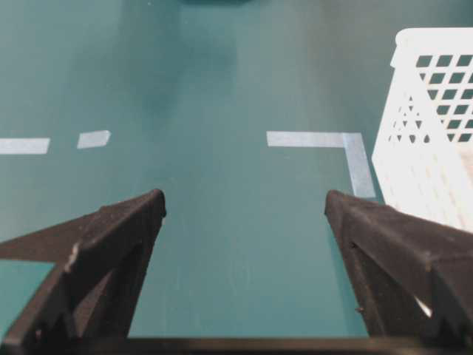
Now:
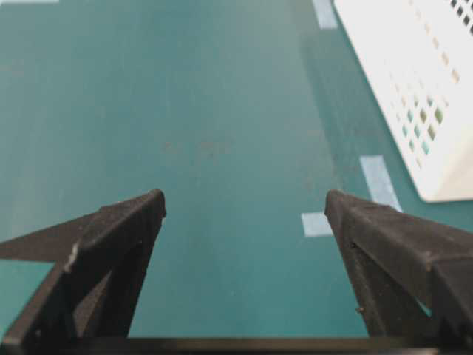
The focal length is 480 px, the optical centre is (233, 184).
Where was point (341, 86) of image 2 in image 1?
hidden
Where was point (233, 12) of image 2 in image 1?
[249, 173]
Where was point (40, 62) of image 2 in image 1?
hidden
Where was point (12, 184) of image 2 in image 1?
out of view
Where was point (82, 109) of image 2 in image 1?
hidden
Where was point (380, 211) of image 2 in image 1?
on the gripper
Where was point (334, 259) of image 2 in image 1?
out of view
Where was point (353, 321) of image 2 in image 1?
out of view
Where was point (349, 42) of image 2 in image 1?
hidden
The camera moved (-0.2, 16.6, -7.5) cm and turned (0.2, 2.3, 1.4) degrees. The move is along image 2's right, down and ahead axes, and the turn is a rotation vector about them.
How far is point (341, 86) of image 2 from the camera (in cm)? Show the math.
In image 1: hidden, so can't triangulate
Depth: about 42.3 cm
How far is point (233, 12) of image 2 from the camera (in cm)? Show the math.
In image 1: (249, 173)
Lens distortion: small
Corrected for the turn = (249, 173) rotated by (-0.2, -2.3, -1.4) degrees = (229, 175)
Shift in y = 175 - 12 = 163 px
Pixels from centre = 175 - 184 = -9 px
Depth = (focal length * move down - pixels from centre * move ahead) / shift = (480 * 16.6 - (-9) * (-7.5)) / 163 = (7968 - 67.5) / 163 = 7900.5 / 163 = 48.5 cm
